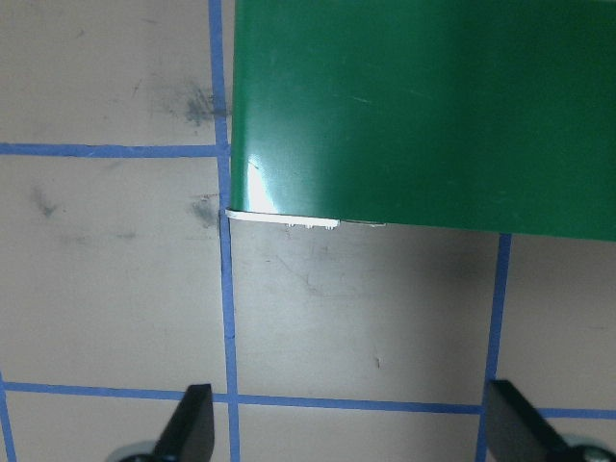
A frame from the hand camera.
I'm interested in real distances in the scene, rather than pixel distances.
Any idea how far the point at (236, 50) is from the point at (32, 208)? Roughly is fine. 25 cm.
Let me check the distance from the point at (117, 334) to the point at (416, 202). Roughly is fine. 31 cm.
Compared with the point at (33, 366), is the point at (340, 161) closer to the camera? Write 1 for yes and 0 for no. 1
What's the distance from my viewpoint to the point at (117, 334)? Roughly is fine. 43 cm.
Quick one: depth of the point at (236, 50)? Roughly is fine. 29 cm.
